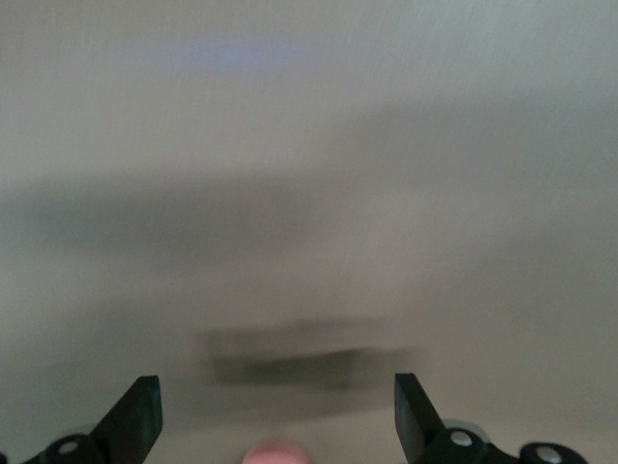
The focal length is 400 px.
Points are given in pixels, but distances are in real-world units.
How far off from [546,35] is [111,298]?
18.9 cm

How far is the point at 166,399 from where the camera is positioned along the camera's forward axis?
0.177m

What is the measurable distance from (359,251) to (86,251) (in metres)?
0.109

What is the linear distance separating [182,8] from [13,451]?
0.212m

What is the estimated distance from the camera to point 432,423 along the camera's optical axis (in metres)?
0.115

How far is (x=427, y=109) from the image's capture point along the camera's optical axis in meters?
0.141

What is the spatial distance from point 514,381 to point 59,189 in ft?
0.669

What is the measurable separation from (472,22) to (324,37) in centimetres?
5.0

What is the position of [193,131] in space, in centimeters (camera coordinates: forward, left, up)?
(14.4, 4.2, 3.7)

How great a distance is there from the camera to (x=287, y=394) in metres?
0.174

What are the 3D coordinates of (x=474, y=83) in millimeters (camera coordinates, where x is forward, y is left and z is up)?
(139, -58, 52)

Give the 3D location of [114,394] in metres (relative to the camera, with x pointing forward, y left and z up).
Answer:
(0.177, 0.088, -0.073)

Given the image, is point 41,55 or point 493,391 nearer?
point 41,55

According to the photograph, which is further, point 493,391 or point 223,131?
point 493,391

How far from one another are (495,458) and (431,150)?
0.323 ft

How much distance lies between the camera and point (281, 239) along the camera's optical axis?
0.511 feet

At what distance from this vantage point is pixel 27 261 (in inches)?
6.26

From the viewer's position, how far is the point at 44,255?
0.158 metres

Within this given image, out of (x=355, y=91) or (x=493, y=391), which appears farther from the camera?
(x=493, y=391)

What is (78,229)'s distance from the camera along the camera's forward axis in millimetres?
155

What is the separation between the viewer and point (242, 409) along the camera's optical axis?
17.7 cm
